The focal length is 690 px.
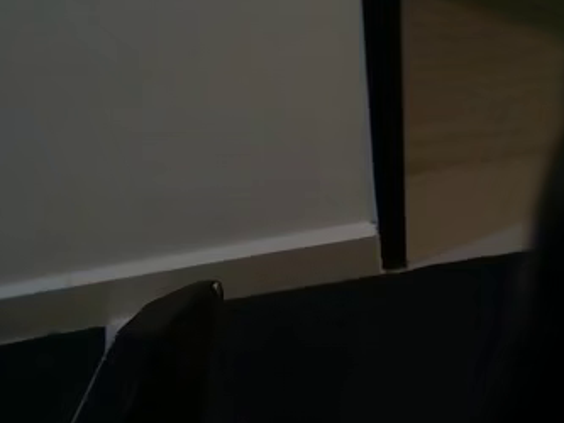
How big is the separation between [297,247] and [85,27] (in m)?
0.360

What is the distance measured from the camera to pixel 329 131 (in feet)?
2.261

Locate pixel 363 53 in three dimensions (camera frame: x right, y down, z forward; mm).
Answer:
(74, -143, 612)

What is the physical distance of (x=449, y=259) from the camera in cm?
86.7

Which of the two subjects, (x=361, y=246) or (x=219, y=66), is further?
(x=361, y=246)

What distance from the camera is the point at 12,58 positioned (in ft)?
1.937

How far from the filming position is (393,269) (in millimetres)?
871

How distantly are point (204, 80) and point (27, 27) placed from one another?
5.77 inches

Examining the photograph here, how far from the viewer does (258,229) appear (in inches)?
31.47

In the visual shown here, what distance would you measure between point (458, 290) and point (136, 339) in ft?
2.597

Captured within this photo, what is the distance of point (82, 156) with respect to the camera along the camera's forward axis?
0.684m

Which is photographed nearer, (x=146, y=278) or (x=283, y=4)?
(x=283, y=4)

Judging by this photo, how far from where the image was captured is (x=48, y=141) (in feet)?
2.179

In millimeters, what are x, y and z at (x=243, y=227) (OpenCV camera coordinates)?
(-43, 17, 794)

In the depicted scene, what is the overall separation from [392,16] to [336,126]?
0.138m

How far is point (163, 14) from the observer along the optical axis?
1.861ft

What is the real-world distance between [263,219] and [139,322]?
0.693m

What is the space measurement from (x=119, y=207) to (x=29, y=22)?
0.768 ft

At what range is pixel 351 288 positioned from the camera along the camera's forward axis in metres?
0.867

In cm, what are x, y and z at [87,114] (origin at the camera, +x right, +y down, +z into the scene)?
(-17.4, -8.9, 64.1)
